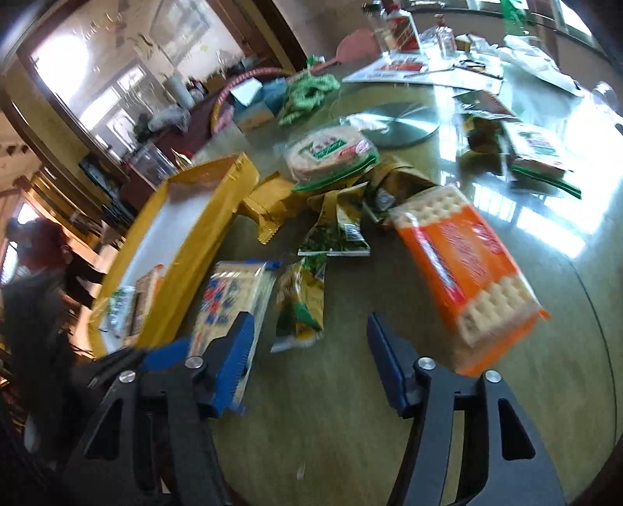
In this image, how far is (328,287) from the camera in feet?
0.671

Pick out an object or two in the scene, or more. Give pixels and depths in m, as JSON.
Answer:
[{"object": "green-yellow packet", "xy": [299, 307], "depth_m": 0.139}, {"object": "orange pack", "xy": [467, 273], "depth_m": 0.114}]

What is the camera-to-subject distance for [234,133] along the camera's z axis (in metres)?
0.475

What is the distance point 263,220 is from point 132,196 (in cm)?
127.2

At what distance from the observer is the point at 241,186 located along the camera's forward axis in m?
0.261

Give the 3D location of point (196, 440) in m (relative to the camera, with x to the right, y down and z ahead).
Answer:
(-0.030, 0.048, 0.043)

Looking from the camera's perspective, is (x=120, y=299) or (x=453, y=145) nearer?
(x=453, y=145)

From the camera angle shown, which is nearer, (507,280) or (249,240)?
(507,280)

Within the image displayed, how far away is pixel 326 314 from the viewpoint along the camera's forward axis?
0.630ft

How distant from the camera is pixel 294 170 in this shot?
202 millimetres

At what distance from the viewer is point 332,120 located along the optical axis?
1.056 ft

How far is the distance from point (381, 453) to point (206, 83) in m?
1.639

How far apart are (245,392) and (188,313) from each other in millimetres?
120

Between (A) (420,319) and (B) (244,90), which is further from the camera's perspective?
(B) (244,90)

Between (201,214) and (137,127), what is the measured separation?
1.392m

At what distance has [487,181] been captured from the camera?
17.4 centimetres

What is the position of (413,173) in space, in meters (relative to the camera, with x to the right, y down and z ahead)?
(0.077, -0.062, 0.157)

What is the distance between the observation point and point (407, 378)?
0.228ft
